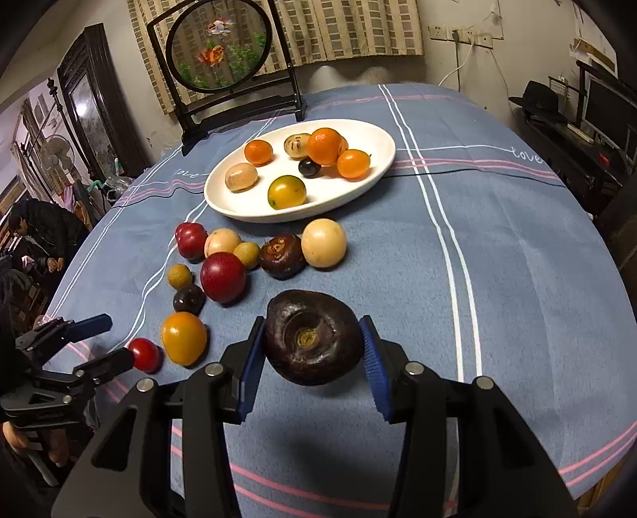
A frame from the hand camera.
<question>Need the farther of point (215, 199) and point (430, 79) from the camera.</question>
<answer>point (430, 79)</answer>
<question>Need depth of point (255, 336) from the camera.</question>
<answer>about 101mm</answer>
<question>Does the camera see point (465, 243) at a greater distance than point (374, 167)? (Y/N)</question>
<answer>N</answer>
